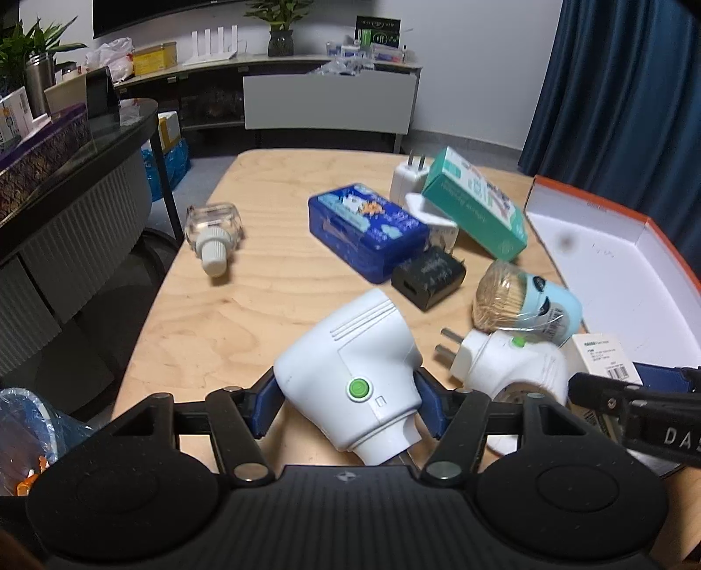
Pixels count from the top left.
What's the 3D distance the charger at (428, 276) to the spot at (404, 23)?
[1] 5791 mm
[2] 2705 mm
[3] 1264 mm
3
Work out how much farther the spot at (270, 25) lies from the camera than the charger at (428, 276) does.
[1] 324 mm
[2] 948 mm
[3] 663 mm
[4] 463 mm
3
Which of the spot at (481, 313) and the spot at (359, 42) is at the greater distance from the camera?
[1] the spot at (481, 313)
[2] the spot at (359, 42)
2
Which has more distance from the camera: the tin at (363, 233) or the spot at (404, 23)?
[1] the tin at (363, 233)
[2] the spot at (404, 23)
2
Judge whether the counter at (263, 307) lies more than 300 mm away from the camera.
[1] Yes
[2] No
2
the depth at the spot at (525, 80)?
[1] 1020 mm
[2] 2484 mm
[3] 1592 mm
[4] 653 mm
1
the depth at the spot at (328, 21)?
[1] 521 mm
[2] 885 mm
[3] 2548 mm
[4] 1502 mm
2
